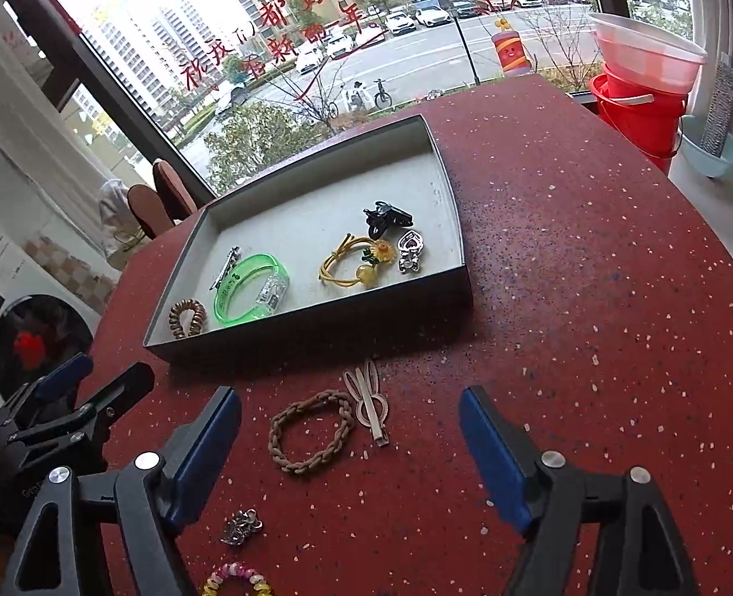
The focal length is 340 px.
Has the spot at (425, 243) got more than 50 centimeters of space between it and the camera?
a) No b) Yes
a
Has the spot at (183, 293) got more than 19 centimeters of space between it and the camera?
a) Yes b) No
a
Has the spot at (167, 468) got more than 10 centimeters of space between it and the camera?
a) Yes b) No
b
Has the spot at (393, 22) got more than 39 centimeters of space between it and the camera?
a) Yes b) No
a
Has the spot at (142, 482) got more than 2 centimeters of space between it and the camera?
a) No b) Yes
b
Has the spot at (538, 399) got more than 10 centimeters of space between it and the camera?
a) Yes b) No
a
